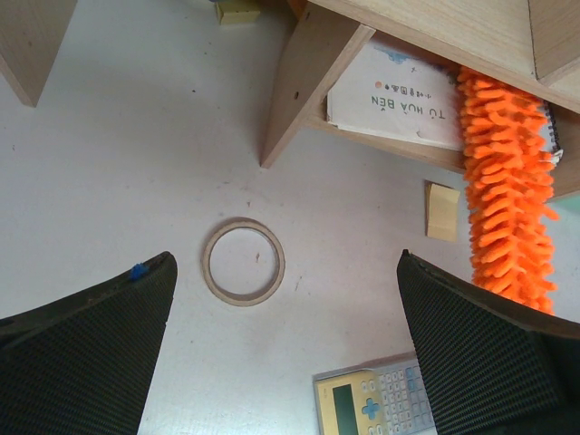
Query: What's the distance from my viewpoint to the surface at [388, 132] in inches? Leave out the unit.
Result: 13.1
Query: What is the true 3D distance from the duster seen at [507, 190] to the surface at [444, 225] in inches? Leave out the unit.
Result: 7.7
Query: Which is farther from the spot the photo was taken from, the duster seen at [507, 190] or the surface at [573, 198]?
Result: surface at [573, 198]
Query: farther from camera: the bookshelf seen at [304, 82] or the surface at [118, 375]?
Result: bookshelf seen at [304, 82]
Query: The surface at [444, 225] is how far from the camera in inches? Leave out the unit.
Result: 19.7
